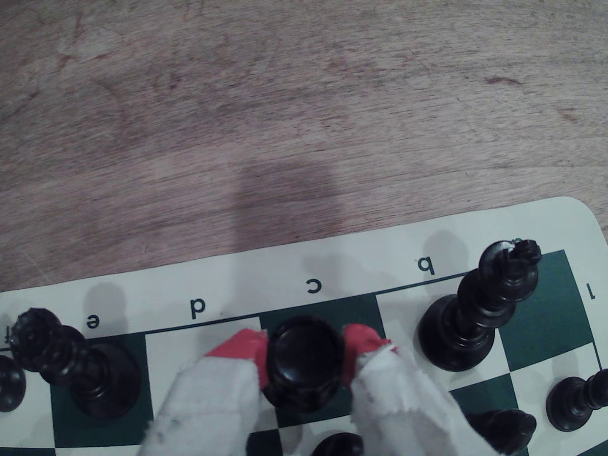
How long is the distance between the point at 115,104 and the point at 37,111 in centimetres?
4.4

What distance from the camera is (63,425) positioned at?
0.144 m

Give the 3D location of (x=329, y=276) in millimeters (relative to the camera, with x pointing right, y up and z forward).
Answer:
(8, -16, 170)

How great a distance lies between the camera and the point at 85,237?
0.588 feet

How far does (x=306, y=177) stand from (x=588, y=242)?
0.113m

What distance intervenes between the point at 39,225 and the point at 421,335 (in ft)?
0.484

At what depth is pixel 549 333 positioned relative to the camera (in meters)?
0.157

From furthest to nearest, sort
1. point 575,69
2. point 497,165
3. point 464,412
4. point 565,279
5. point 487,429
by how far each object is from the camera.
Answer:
1. point 575,69
2. point 497,165
3. point 565,279
4. point 464,412
5. point 487,429

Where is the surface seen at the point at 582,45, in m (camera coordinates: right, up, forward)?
(0.160, 0.106, 0.237)

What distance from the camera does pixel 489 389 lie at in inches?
5.87

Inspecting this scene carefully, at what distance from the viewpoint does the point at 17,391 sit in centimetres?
14.5

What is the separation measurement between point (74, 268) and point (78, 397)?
0.053 meters

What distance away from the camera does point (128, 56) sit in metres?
0.229

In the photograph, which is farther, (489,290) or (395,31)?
(395,31)

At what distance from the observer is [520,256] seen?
4.19 inches

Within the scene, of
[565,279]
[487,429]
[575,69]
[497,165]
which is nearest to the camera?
[487,429]

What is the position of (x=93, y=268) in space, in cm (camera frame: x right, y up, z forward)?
(-7.5, -1.4, 17.3)

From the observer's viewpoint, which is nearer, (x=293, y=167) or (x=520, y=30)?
(x=293, y=167)

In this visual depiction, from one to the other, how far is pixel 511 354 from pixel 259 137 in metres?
0.123

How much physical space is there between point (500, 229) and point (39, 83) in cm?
22.4

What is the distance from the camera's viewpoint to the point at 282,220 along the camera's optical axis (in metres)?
0.181

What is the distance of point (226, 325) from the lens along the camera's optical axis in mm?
162
